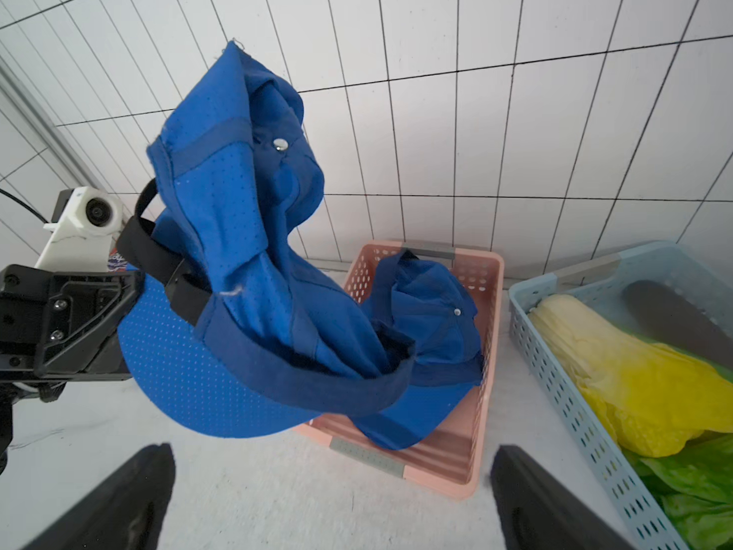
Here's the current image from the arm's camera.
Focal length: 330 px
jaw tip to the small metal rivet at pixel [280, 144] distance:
13 cm
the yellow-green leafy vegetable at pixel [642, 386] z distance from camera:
31 cm
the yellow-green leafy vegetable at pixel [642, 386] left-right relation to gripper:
right
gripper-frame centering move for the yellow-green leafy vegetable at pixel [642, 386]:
right: 29 cm / down: 14 cm
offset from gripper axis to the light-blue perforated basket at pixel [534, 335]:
right: 24 cm / down: 15 cm
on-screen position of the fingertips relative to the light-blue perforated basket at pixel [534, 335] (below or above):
below
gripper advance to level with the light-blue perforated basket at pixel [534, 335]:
26 cm
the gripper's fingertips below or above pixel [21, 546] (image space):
above
